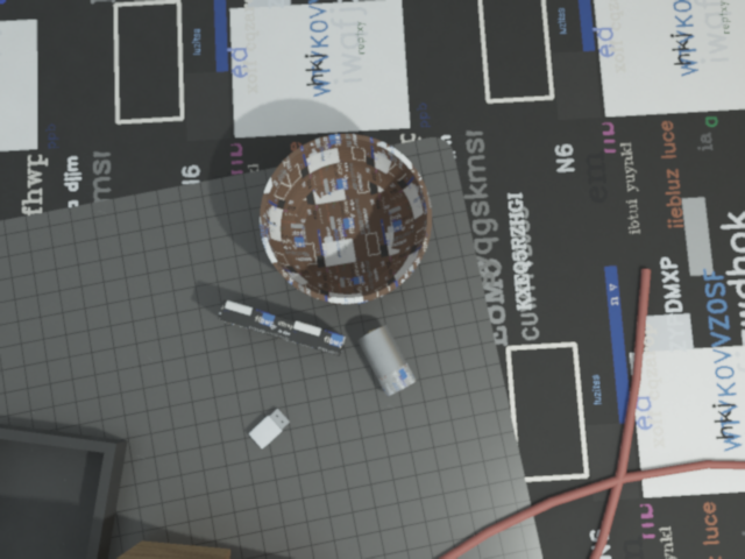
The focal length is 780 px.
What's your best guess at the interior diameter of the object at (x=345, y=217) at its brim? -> about 5 in
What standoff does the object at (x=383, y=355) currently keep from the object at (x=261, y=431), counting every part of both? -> about 3 in
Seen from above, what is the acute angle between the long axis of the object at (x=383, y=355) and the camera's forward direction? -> about 29°
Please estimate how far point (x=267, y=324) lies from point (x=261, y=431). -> about 3 in
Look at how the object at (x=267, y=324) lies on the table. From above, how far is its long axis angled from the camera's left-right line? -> about 17°
